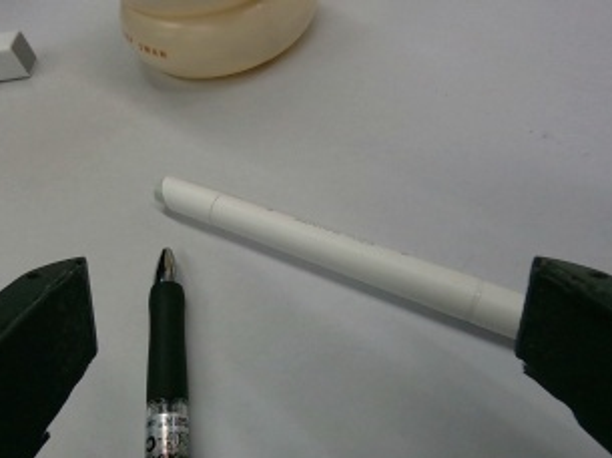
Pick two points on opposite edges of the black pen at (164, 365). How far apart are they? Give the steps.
Physical size ≈ 1.0 cm
Opposite edges: (149, 365), (185, 365)
Size in pixels = 185 - 149 = 36 px
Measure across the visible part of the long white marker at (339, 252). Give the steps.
Physical size ≈ 1.2 cm
Opposite edges: (334, 269), (346, 236)
Size in pixels = sqrt((346 - 334)^2 + (269 - 236)^2) = 35 px
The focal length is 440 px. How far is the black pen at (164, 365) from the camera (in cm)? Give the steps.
Depth = focal length * physical size / size in pixels = 440 * 1.0 / 36 = 12.2 cm
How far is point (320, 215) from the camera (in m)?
0.160
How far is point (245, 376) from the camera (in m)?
0.131
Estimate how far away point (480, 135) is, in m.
0.168
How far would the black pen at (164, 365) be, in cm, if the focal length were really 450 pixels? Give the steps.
Depth = focal length * physical size / size in pixels = 450 * 1.0 / 36 = 12.5 cm
